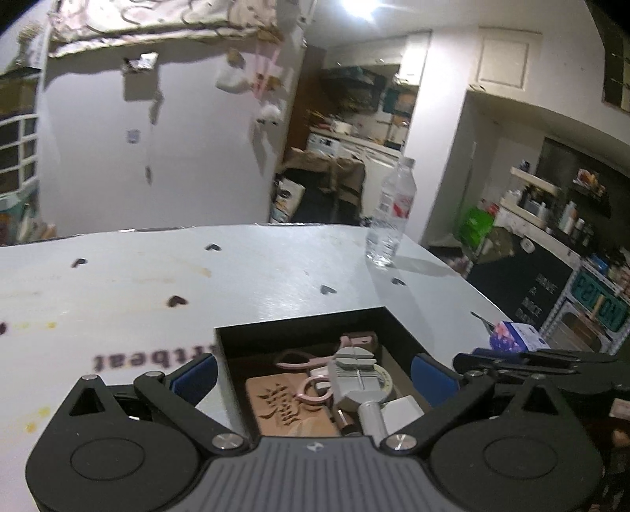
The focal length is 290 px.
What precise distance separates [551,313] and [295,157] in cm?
148.2

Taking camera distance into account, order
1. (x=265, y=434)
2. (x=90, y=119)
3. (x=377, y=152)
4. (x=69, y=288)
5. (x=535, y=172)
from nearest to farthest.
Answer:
(x=265, y=434)
(x=69, y=288)
(x=90, y=119)
(x=535, y=172)
(x=377, y=152)

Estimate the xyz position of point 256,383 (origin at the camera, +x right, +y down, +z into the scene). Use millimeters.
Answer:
(-55, 93, 269)

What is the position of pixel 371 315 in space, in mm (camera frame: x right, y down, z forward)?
(67, 33, 339)

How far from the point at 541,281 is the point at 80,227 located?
7.460 ft

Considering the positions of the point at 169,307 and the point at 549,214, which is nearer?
the point at 169,307

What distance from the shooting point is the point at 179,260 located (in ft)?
1.519

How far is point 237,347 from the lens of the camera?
27.8 cm

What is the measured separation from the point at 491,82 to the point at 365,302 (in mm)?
1686

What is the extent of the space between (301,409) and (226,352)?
0.299 ft

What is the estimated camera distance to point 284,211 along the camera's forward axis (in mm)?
1341

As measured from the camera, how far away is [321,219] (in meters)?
1.395

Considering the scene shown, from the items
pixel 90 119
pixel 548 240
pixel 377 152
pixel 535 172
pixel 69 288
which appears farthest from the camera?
pixel 377 152

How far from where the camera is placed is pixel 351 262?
1.907 feet

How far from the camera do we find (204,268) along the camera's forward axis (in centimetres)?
46.0

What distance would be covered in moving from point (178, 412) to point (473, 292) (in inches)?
25.79

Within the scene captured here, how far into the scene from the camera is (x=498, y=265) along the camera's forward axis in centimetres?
149.8

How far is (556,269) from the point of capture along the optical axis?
1.123m

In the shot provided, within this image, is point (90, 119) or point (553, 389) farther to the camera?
point (90, 119)

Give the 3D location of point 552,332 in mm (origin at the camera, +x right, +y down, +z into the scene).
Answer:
(1196, 227, 1105)

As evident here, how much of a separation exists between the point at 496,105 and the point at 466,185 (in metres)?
0.619

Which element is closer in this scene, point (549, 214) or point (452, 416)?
point (452, 416)

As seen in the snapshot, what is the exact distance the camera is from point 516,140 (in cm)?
154.5
